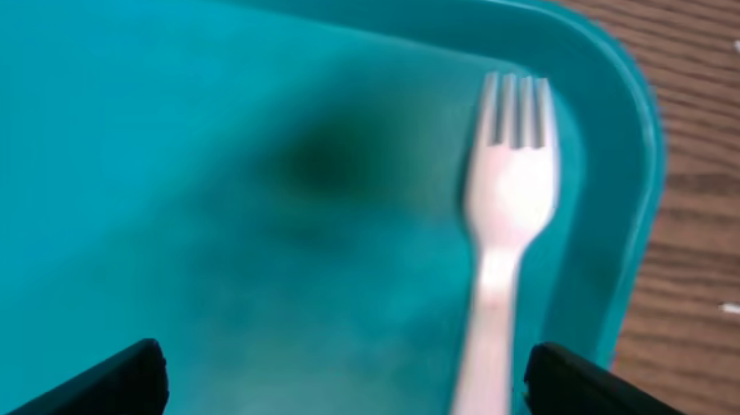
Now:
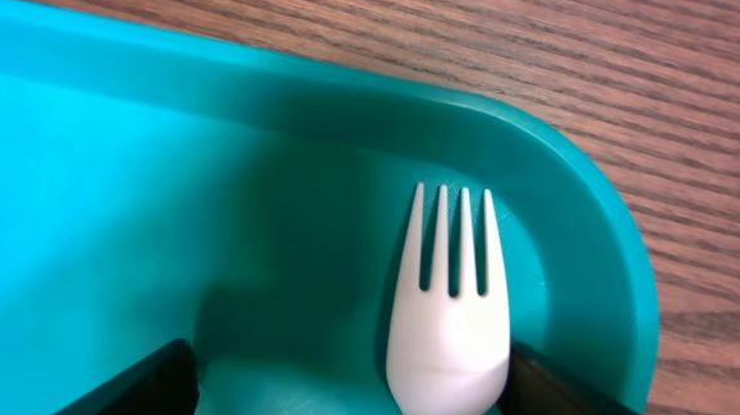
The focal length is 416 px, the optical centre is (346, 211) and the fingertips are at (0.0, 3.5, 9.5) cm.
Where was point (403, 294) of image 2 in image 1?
[477, 147]
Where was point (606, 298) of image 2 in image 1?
[628, 158]
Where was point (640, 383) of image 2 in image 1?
[646, 219]
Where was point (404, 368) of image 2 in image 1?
[479, 198]
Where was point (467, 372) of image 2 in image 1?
[528, 198]
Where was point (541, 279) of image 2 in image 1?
[579, 145]
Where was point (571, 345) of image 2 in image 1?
[599, 189]
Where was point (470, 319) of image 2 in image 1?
[528, 164]
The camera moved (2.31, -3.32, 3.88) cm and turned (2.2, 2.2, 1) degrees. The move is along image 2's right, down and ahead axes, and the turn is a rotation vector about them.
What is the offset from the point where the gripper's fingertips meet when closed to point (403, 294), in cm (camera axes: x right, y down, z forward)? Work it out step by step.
In image 1: (477, 147)
Lens distortion: small
Corrected for the turn = (477, 147) rotated by (-2.2, -2.2, -1) degrees = (458, 162)
Parallax in y = 162 - 294 = -132 px
Pixels from centre = 162 - 211 = -49 px
Depth = (focal length × move down - pixels from centre × move ahead) / parallax = (416 × (-3.32) - (-49) × 3.88) / (-132) = (-1381.12 - (-190.12)) / (-132) = -1191 / (-132) = 9.0 cm
Right of the camera = (x - centre x) × depth / focal length = (403 - 346) × 9.0 / 416 = 1.2 cm
Down from the camera = (y - centre y) × depth / focal length = (294 - 211) × 9.0 / 416 = 1.8 cm
Offset = (right, down, depth) - fingertips = (1.2, 1.8, 9.0) - (0.0, 3.5, 9.5) = (1.2, -1.7, -0.5) cm
Would the fingertips close on that exact spot? maybe
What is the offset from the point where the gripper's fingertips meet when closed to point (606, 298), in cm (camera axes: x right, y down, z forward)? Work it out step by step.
In image 1: (628, 158)
Lens distortion: small
Corrected for the turn = (628, 158) rotated by (-2.2, -2.2, -1) degrees = (603, 171)
Parallax in y = 171 - 298 = -127 px
Pixels from centre = 171 - 211 = -40 px
Depth = (focal length × move down - pixels from centre × move ahead) / parallax = (416 × (-3.32) - (-40) × 3.88) / (-127) = (-1381.12 - (-155.2)) / (-127) = -1225.92 / (-127) = 9.7 cm
Right of the camera = (x - centre x) × depth / focal length = (606 - 346) × 9.7 / 416 = 6.1 cm
Down from the camera = (y - centre y) × depth / focal length = (298 - 211) × 9.7 / 416 = 2.0 cm
Offset = (right, down, depth) - fingertips = (6.1, 2.0, 9.7) - (0.0, 3.5, 9.5) = (6.1, -1.5, 0.2) cm
Would the fingertips close on that exact spot? no
